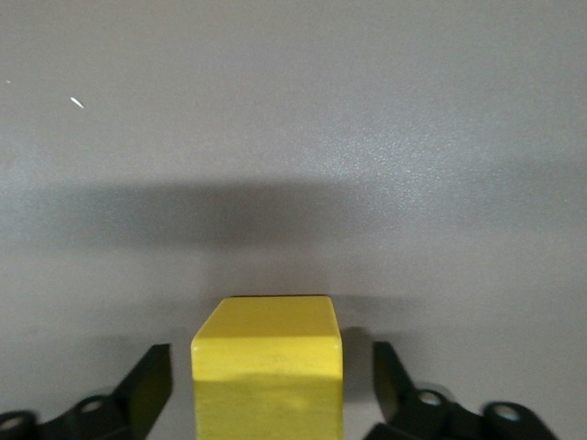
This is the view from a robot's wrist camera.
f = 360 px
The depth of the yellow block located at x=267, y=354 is 117 mm.
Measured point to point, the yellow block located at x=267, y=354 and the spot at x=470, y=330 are 102 mm apart.
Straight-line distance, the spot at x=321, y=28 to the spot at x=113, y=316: 164 mm.
